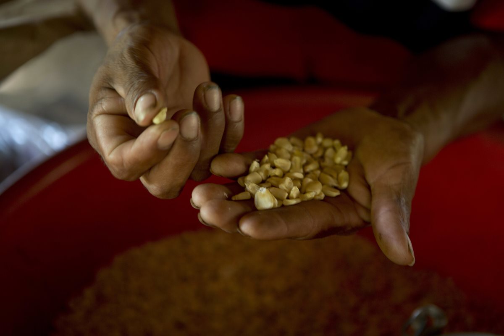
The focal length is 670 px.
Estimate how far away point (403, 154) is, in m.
0.444
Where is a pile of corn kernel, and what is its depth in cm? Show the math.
Position in the image: (297, 171)
Opposite edges: (231, 198), (351, 154)
Apparent span = sqrt((351 - 231)^2 + (198 - 154)^2) = 128 px
Actual span: about 8.5 cm
Distance from the camera = focal length * actual span / apparent span = 670 * 8.5 / 128 = 44.5 cm
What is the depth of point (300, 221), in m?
0.394
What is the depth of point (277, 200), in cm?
41.5
